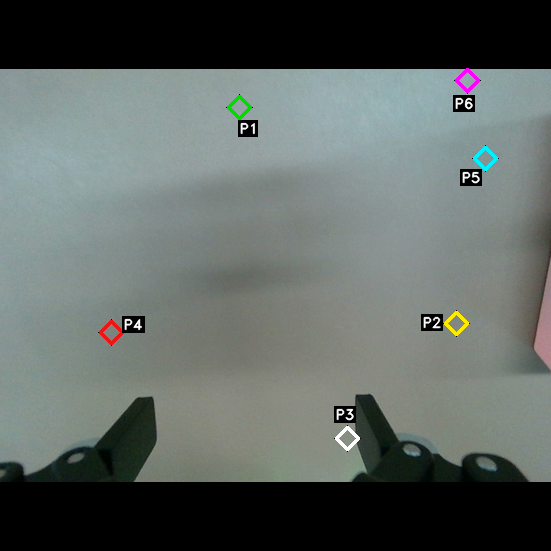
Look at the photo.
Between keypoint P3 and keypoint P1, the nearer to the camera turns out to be keypoint P1.
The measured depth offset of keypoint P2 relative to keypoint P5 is 79 millimeters.
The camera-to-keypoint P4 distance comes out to 525 millimeters.
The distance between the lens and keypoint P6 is 348 millimeters.
